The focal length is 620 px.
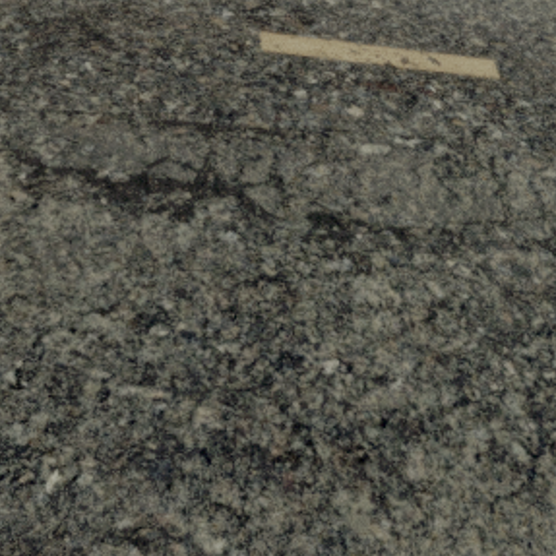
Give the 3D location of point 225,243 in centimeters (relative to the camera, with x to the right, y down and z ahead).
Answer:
(-25, -16, 284)

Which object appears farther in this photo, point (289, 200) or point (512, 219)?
point (512, 219)

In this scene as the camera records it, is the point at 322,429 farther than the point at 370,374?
No

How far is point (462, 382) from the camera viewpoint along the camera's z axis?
2.79m

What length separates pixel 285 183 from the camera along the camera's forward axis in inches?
123

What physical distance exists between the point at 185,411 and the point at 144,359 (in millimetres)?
269

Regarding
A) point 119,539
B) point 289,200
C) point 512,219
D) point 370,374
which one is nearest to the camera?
point 119,539

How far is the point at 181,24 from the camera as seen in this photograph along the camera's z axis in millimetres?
3556

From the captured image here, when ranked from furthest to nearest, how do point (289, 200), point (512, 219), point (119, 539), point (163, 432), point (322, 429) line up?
point (512, 219) → point (289, 200) → point (322, 429) → point (163, 432) → point (119, 539)

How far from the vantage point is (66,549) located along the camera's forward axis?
209 cm

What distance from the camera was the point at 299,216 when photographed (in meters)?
3.03

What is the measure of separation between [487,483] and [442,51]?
2.64 meters

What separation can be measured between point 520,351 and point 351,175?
116 centimetres

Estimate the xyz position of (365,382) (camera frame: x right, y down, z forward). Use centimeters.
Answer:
(35, 44, 268)

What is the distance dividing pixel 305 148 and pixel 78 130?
1167 mm

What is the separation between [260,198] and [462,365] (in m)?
1.19

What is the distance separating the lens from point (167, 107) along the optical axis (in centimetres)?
319

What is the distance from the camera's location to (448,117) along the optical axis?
12.0 ft

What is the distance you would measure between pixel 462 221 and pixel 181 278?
149cm

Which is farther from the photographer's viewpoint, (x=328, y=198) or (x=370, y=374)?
(x=328, y=198)

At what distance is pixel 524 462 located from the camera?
268 centimetres

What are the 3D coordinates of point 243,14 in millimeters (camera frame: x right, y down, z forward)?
(-229, -1613, 3737)

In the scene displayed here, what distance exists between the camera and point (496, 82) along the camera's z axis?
3.92 m
